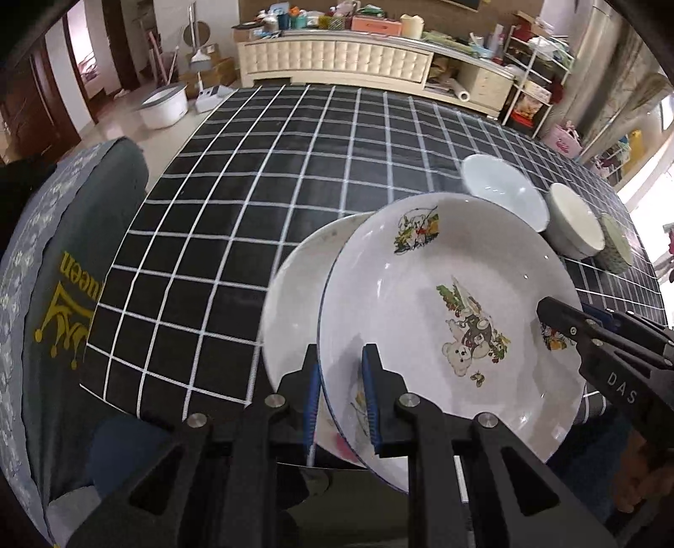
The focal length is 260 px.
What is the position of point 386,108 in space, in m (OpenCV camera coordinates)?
(0.081, -0.303, 0.370)

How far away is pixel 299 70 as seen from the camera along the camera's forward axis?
1149 mm

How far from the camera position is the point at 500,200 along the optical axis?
256 mm

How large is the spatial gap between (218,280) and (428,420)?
0.201 metres

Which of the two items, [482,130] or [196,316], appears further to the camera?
[482,130]

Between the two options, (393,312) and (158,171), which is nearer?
(393,312)

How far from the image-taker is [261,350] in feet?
0.612

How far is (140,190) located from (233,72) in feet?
5.067

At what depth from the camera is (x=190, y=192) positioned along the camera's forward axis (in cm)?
25.5

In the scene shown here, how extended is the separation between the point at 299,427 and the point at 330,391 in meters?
0.031

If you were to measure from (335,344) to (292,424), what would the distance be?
0.155ft

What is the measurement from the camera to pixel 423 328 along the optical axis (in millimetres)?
140

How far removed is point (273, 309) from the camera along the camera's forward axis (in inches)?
5.91

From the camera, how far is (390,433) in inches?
2.62

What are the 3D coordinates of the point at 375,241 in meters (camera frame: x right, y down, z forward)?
(0.019, -0.022, 0.138)

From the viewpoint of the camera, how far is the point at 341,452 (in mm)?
116

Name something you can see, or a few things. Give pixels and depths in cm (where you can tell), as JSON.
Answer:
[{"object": "cream sideboard", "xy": [337, 59]}, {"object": "cartoon bear", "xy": [460, 353], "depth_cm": 13.5}]

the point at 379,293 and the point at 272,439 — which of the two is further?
the point at 379,293
